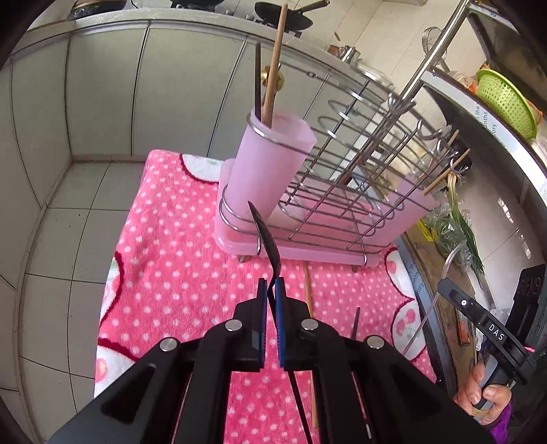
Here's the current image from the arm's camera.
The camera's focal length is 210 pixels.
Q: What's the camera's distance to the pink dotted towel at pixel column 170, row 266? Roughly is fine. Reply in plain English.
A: The pink dotted towel at pixel column 170, row 266 has a depth from the camera of 0.22 m.
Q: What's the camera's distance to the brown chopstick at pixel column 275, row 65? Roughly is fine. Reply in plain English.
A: The brown chopstick at pixel column 275, row 65 has a depth from the camera of 0.13 m.
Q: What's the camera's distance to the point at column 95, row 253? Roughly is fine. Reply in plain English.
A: The point at column 95, row 253 has a depth from the camera of 0.57 m.
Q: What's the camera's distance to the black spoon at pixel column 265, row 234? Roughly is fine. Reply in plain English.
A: The black spoon at pixel column 265, row 234 has a depth from the camera of 0.14 m.
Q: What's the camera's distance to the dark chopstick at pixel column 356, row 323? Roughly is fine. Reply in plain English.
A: The dark chopstick at pixel column 356, row 323 has a depth from the camera of 0.27 m.
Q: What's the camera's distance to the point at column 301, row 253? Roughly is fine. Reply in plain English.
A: The point at column 301, row 253 has a depth from the camera of 0.26 m.
